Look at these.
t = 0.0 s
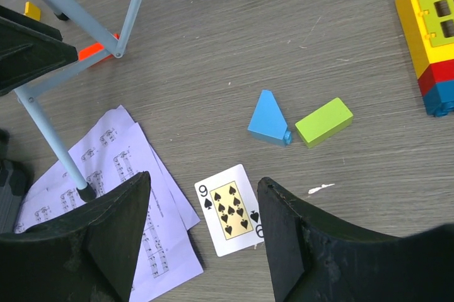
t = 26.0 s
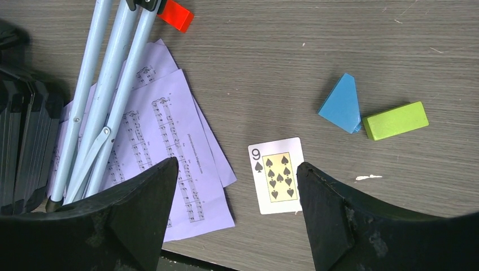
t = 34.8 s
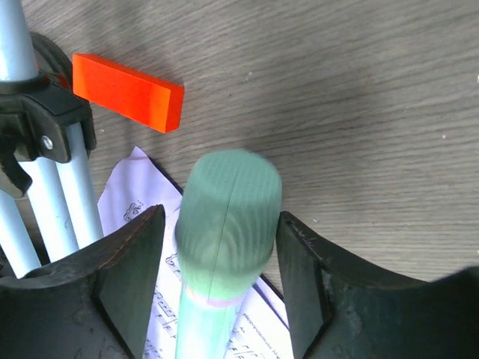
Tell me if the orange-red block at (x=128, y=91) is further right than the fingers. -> Nope.
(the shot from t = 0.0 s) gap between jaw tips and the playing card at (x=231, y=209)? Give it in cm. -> 16.6 cm.
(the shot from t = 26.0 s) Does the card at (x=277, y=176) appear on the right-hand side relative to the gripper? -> Yep.
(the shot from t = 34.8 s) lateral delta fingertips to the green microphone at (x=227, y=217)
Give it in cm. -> 0.4 cm to the right.
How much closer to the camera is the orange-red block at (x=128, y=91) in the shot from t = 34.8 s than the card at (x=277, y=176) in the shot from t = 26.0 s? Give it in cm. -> 11.2 cm.
